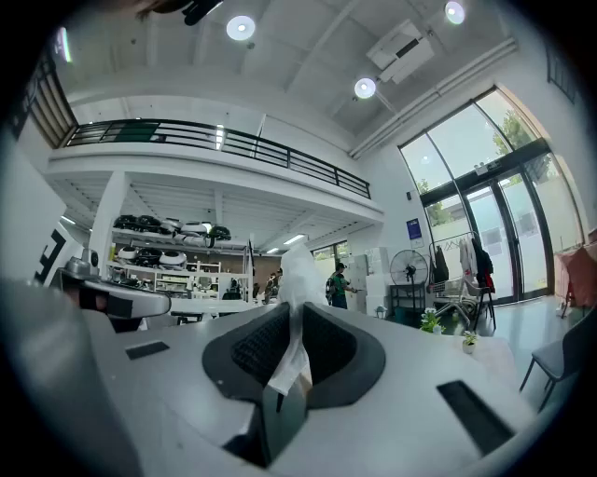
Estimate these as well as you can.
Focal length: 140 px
(1) For my depth test, please say which of pixel [350, 180] and pixel [321, 204] is the farther object.
Solution: Pixel [350, 180]
(2) What depth does the camera see pixel [229, 146] at? No need to be exact.
Solution: 2.2m
(3) Looking at this photo, what's the depth of pixel [363, 277]? No need to be exact.
Solution: 3.5m
(4) Which has the lower depth value, pixel [197, 156] or pixel [349, 293]?
Solution: Pixel [197, 156]
(5) how far away is pixel [229, 146] from pixel [349, 293]
No need to be exact.
Solution: 4.5m
(6) How far are pixel [350, 180] and pixel [197, 156] from each other? No need to be exact.
Solution: 3.5m
(7) Is it more than 1m from the camera to pixel [192, 133]? Answer yes or no.
Solution: Yes
